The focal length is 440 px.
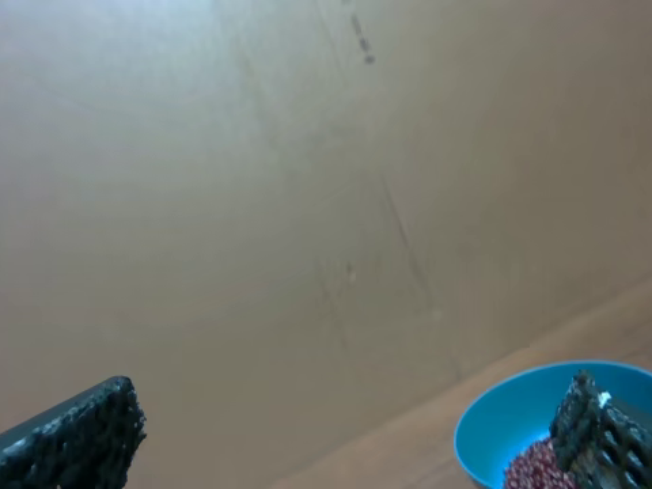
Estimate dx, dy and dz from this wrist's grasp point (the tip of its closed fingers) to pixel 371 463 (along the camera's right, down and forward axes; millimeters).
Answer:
(53, 248, 467)

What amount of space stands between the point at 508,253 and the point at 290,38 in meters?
0.47

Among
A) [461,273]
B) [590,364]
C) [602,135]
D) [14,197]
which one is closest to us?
[590,364]

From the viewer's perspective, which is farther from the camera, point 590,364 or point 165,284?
point 165,284

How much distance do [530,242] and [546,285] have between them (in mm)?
79

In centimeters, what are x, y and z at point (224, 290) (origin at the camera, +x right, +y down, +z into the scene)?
(-13.8, 6.3, 61.9)

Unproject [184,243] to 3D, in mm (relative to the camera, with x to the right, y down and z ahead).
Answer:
(-190, -1, 612)

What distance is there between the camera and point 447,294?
680 millimetres

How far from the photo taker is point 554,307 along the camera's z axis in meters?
0.72

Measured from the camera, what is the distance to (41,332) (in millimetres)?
576

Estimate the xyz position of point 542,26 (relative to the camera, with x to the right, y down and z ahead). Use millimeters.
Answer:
(374, -377, 732)

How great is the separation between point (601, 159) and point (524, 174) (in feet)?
0.53

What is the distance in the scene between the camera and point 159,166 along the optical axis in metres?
0.61

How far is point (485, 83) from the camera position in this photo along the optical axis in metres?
0.71

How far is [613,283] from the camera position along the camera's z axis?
74.1cm

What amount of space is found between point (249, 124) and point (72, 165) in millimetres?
232

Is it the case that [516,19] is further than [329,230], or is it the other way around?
[516,19]

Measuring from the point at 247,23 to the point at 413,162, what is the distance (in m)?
0.31

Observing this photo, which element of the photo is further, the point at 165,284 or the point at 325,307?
the point at 325,307

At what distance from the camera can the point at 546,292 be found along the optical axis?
0.71 meters

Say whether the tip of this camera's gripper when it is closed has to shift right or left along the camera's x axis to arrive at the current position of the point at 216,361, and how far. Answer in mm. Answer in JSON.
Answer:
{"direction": "left", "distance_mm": 154}

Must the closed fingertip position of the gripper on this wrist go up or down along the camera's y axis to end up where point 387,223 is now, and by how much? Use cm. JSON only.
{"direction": "up", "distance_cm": 6.6}

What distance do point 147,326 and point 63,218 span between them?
174 millimetres

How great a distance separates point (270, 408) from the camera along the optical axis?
0.62 m

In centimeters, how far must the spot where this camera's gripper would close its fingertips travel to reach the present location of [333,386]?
57.3

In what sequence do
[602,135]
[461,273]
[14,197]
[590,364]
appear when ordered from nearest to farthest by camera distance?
1. [590,364]
2. [14,197]
3. [461,273]
4. [602,135]

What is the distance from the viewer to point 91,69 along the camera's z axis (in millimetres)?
599
